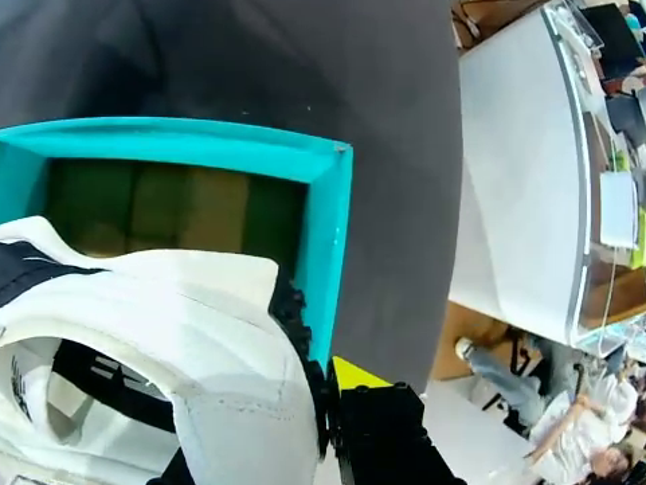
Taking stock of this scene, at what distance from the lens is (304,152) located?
0.22m

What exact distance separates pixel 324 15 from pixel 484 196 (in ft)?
2.81

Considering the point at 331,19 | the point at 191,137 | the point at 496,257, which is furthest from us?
the point at 496,257

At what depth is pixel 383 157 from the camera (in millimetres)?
364

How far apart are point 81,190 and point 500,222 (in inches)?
42.48

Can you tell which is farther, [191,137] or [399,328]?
[399,328]

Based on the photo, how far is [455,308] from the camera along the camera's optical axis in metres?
1.36

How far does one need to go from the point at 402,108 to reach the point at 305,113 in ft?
0.47

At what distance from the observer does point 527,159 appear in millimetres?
719

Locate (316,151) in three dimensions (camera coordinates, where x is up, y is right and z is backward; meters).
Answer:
(0.071, -0.005, -0.212)

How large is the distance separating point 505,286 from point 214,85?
0.94 metres

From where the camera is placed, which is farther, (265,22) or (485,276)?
(485,276)

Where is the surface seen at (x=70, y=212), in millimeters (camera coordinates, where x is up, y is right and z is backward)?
(41, -321, -255)

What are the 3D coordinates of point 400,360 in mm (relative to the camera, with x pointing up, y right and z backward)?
(-176, 119, -390)

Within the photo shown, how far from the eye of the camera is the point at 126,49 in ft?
0.86

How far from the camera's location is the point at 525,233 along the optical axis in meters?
0.72

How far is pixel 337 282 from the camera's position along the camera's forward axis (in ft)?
0.68

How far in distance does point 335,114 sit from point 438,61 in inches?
9.23

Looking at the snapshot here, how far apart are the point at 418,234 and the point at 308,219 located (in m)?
0.17

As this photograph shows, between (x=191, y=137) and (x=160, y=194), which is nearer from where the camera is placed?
(x=191, y=137)

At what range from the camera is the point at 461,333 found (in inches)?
54.66

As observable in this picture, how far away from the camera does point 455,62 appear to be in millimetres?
393

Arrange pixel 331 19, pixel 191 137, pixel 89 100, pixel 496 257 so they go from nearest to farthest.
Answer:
pixel 191 137 → pixel 89 100 → pixel 331 19 → pixel 496 257
